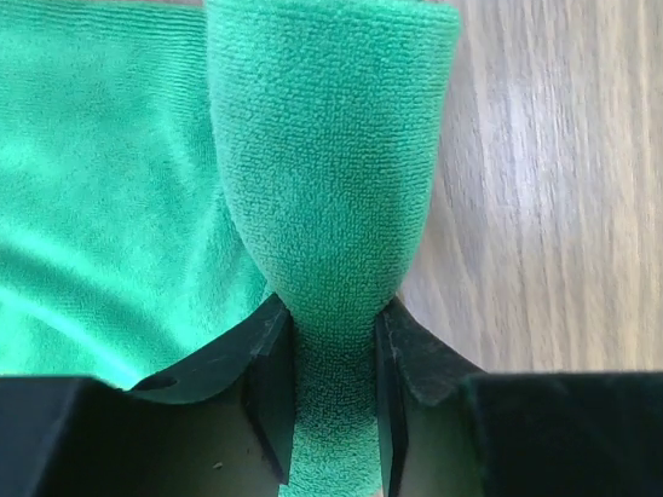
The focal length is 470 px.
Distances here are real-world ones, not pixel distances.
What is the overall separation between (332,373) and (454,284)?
7.4 centimetres

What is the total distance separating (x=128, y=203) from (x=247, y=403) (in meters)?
0.11

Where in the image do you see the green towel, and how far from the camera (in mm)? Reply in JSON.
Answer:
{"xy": [329, 125], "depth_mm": 97}

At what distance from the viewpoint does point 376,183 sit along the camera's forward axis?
0.10 m

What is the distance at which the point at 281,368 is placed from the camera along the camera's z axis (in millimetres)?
110

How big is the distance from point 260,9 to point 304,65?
14 mm

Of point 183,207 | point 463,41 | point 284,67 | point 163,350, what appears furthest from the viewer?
point 163,350

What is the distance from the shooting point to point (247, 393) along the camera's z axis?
0.08 meters

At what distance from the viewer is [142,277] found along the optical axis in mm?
173

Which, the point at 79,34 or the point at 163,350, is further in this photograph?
the point at 163,350

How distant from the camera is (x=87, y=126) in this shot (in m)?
0.16

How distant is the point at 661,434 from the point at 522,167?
0.14 m

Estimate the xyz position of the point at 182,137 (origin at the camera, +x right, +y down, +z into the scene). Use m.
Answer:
(-0.048, -0.036, 0.154)

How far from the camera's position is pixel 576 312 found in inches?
6.85

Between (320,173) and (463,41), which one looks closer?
(320,173)

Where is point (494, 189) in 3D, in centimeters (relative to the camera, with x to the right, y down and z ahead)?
(5.6, -2.0, 15.9)

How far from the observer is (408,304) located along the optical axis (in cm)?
17.6

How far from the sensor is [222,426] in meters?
0.06
